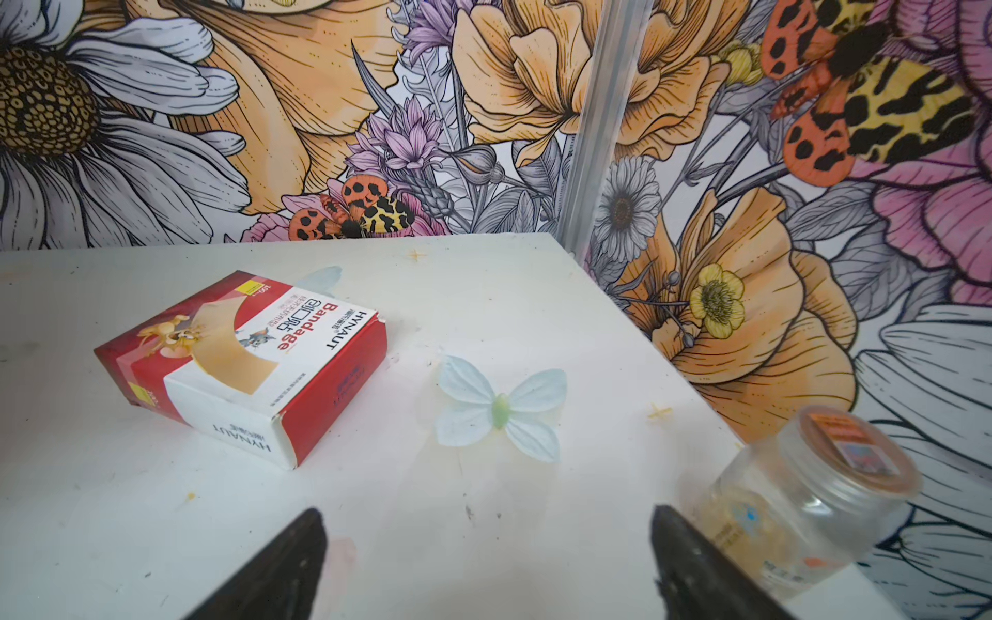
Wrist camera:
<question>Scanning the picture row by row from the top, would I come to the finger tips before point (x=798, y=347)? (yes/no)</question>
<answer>no</answer>
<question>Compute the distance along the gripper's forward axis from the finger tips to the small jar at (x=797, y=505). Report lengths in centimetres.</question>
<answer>about 3.3 cm</answer>
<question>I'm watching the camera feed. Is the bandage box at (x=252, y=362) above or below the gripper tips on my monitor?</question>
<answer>above</answer>
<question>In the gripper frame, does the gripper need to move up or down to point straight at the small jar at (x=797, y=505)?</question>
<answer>down</answer>
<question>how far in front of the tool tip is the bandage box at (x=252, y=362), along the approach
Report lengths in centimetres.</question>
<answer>about 11.5 cm</answer>
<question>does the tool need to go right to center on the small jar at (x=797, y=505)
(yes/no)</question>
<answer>yes</answer>
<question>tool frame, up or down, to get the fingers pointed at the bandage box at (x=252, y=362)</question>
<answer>down</answer>
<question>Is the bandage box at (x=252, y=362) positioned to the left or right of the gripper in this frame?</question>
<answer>left</answer>
